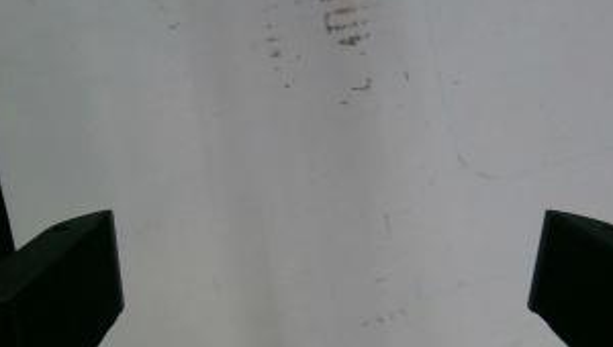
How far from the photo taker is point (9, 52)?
0.269m

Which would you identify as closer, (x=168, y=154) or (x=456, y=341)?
(x=168, y=154)

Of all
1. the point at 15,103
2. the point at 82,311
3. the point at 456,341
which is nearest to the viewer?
the point at 82,311

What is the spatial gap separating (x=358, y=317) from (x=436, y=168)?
12.1 centimetres

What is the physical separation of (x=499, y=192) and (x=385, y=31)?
0.147 metres

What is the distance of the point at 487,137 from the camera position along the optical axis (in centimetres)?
34.0

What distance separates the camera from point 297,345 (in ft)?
0.970

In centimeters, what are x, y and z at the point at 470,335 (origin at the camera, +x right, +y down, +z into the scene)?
(12.1, 12.0, 32.5)

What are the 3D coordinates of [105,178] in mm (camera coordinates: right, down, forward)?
(-128, 3, 277)

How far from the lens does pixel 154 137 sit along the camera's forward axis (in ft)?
0.936

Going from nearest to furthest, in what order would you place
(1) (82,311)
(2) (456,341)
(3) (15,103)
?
(1) (82,311) → (3) (15,103) → (2) (456,341)

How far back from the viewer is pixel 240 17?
30.3cm

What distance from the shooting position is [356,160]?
0.315 metres

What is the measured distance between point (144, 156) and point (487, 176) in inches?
9.69

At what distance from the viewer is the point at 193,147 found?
291 millimetres

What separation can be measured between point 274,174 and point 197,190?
0.053 metres

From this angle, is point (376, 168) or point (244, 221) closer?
point (244, 221)

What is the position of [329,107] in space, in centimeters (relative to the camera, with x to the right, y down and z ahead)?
(1.6, -4.6, 31.4)

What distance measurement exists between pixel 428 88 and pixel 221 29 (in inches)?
5.99

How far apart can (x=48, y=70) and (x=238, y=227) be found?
155 mm

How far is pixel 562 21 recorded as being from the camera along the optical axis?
0.362 m

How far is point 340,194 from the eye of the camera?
0.311 m

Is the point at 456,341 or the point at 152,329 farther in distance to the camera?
the point at 456,341
